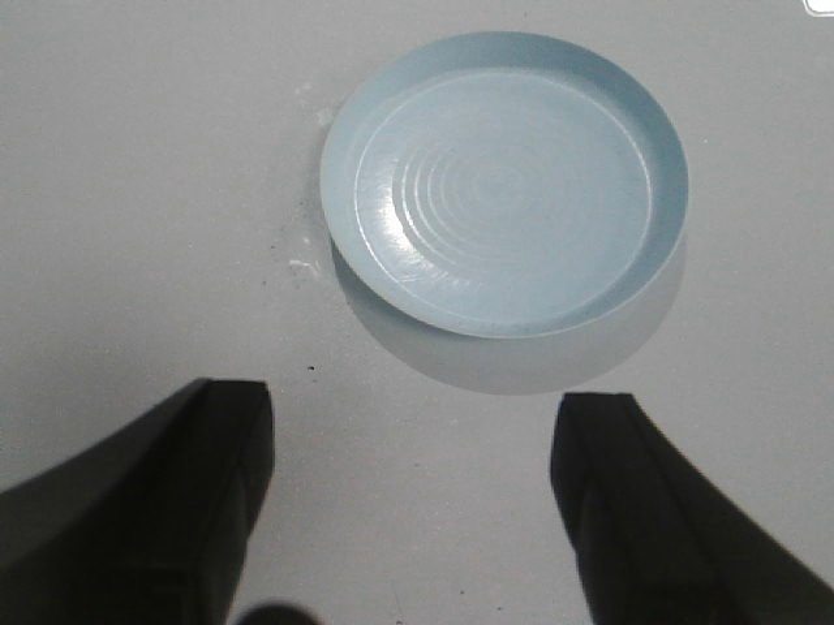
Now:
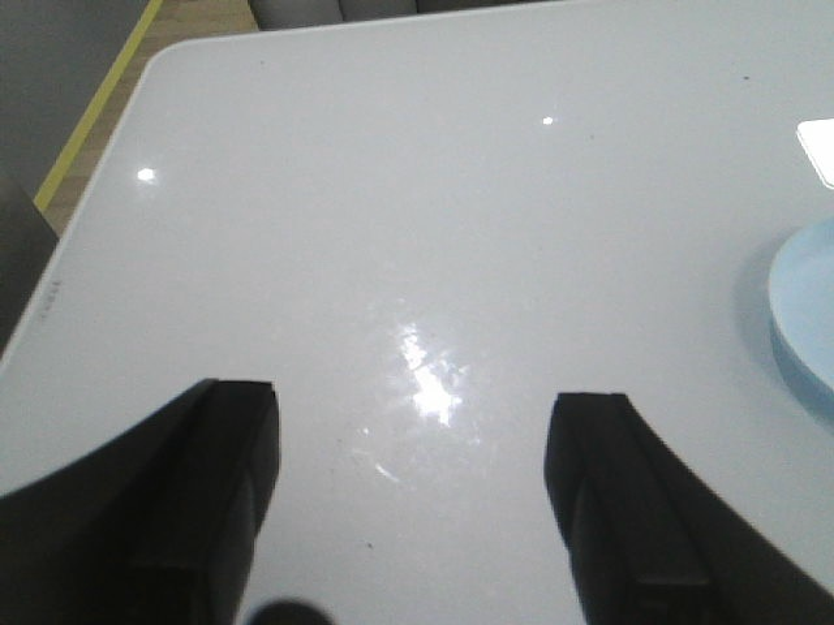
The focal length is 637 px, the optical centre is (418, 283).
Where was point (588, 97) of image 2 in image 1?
out of view
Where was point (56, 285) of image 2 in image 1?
out of view
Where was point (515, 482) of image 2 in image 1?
[479, 291]
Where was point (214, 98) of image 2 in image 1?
out of view
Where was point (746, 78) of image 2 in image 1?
out of view
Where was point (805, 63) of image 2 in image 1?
out of view
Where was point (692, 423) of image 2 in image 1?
[691, 224]
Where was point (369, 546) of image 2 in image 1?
[305, 362]
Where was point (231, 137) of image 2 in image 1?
out of view
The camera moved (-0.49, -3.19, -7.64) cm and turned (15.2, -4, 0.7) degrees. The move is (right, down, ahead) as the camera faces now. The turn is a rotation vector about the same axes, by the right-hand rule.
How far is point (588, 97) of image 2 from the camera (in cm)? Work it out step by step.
Same point in image 1: out of view, so can't triangulate
Estimated depth: about 61.3 cm
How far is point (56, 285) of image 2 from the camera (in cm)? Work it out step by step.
Same point in image 1: out of view, so can't triangulate
Estimated depth: about 53.6 cm
